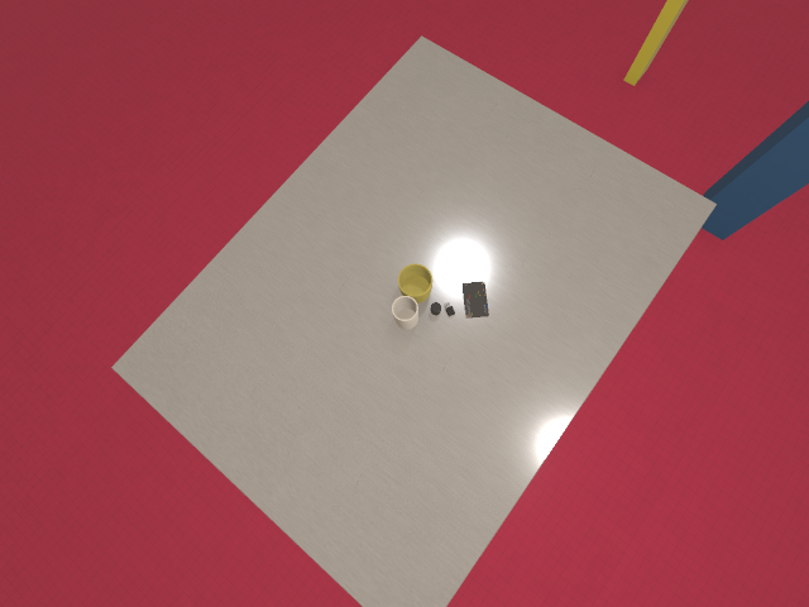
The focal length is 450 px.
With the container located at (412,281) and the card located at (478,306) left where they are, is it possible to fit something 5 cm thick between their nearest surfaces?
Yes.
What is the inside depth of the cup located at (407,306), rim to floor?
9 cm.
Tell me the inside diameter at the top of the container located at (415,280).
7 cm.
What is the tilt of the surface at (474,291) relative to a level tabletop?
0°.
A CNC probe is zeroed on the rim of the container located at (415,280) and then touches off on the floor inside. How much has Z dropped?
6 cm.
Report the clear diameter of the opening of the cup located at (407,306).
5 cm.
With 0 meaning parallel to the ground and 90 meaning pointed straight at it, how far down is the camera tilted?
73°.
